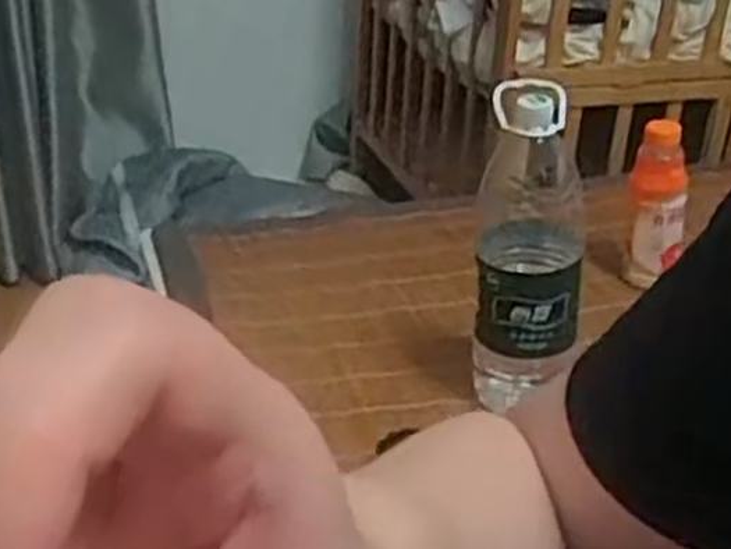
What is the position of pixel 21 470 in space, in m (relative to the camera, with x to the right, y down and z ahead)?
(-0.040, 0.023, 0.119)

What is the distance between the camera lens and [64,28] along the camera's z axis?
75.08 inches

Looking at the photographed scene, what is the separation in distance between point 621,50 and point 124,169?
1.04m

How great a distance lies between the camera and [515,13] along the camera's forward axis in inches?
60.22

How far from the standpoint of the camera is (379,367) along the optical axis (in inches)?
42.79

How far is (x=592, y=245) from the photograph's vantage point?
130.3 cm

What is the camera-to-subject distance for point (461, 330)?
1163 millimetres

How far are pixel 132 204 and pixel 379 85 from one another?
54.7cm

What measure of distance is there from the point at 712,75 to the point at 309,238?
0.73 metres

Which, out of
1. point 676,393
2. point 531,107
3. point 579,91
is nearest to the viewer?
point 676,393

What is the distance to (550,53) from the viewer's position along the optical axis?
1.56 m

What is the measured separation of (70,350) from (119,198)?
79.65 inches

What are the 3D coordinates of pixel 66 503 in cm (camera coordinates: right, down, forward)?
(-3.5, 2.7, 12.0)

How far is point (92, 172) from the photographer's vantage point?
6.774 feet

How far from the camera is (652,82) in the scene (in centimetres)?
159.1

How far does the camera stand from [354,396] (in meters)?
1.05

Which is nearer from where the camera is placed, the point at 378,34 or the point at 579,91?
the point at 579,91

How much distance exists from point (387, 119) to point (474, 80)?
0.50m

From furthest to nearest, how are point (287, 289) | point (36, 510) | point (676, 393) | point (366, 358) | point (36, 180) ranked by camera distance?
point (36, 180), point (287, 289), point (366, 358), point (676, 393), point (36, 510)

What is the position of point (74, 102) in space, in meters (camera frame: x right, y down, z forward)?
(-0.563, -0.332, 1.987)

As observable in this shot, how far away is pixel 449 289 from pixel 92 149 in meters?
1.07

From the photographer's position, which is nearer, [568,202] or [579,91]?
[568,202]

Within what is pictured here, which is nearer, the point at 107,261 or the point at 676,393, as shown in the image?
the point at 676,393
